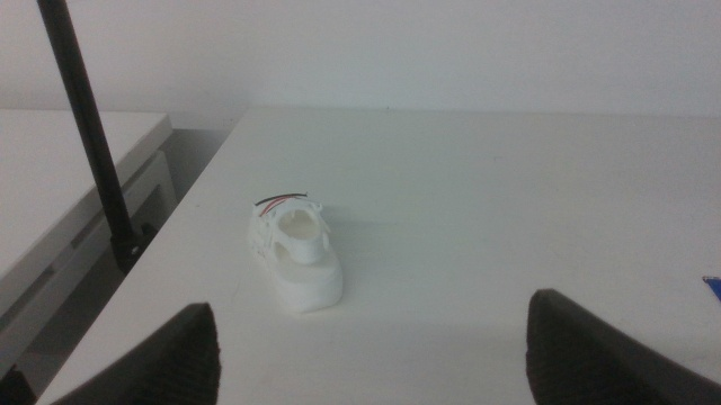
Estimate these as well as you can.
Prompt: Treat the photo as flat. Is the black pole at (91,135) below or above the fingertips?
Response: above

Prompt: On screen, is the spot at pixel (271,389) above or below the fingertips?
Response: below

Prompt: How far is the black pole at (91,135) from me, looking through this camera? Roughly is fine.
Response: approx. 43 cm

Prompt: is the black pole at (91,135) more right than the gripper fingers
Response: no

